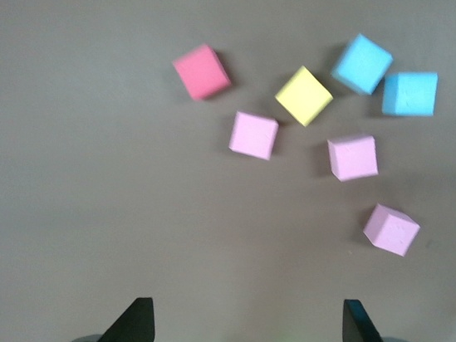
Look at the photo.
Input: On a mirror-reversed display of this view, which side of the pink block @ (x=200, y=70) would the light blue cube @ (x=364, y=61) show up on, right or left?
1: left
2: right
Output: 1: left
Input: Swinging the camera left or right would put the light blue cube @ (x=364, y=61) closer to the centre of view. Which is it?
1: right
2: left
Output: 1: right
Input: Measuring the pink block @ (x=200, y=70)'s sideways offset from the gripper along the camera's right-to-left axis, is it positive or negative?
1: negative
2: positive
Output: 2: positive
